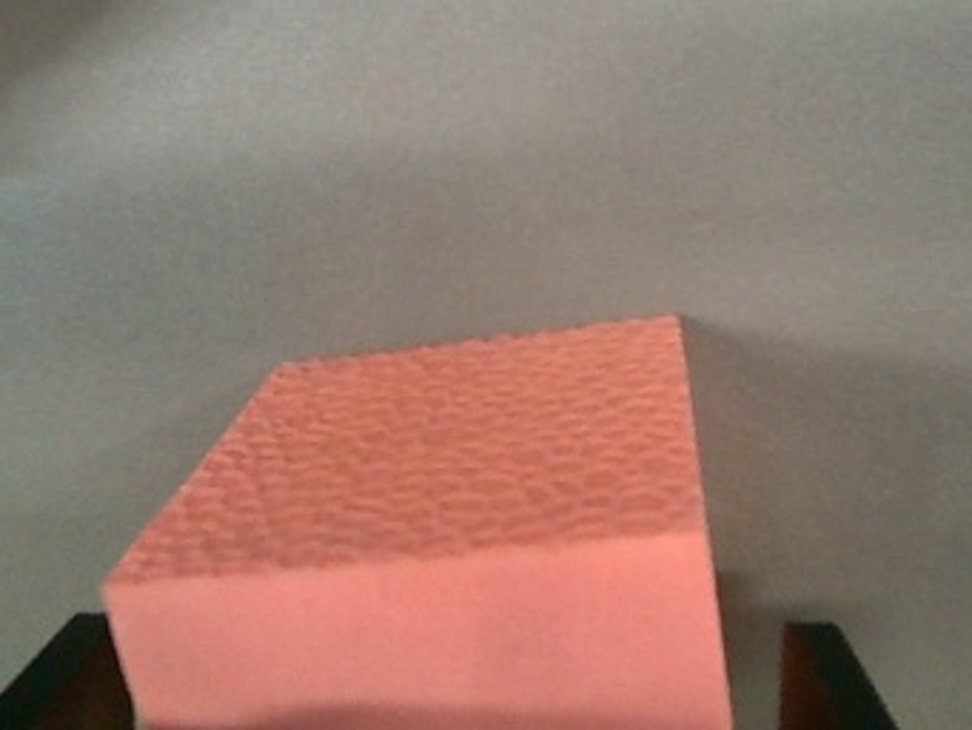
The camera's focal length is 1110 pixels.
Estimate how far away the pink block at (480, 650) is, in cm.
10.6
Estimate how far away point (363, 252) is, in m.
0.157
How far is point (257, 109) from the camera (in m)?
0.153
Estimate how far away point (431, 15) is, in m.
0.147
